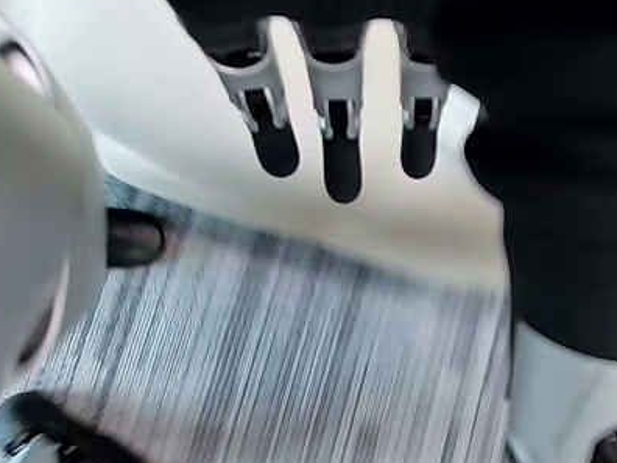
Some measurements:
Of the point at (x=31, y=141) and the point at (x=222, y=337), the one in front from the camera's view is the point at (x=31, y=141).
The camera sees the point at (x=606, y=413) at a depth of 61 millimetres.
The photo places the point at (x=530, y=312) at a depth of 67 millimetres.
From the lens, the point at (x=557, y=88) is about 54 millimetres away.
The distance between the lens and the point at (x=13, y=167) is 202 millimetres.
